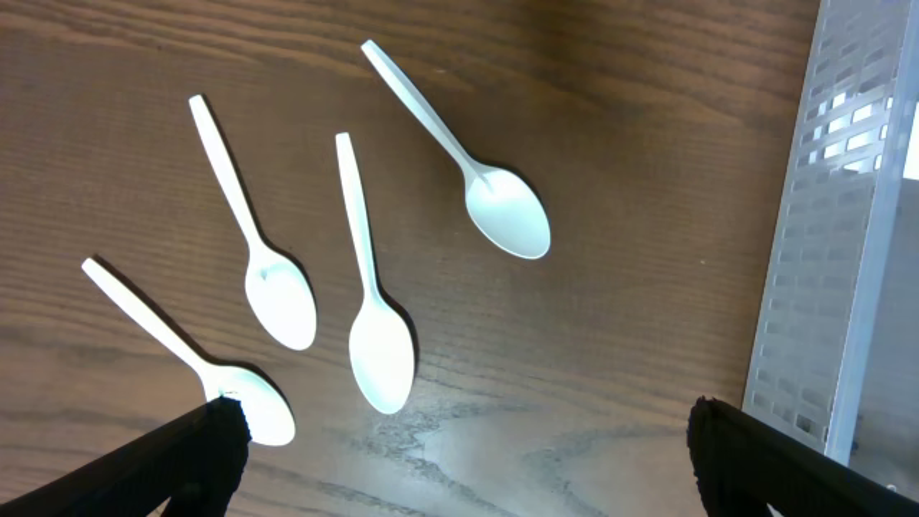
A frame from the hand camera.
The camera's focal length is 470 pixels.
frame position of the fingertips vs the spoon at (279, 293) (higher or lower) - Lower.
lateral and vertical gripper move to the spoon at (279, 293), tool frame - Left by 11.1 cm; down by 7.0 cm.
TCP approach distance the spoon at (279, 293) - 17.3 cm.
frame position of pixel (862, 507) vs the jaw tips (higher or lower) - Lower.
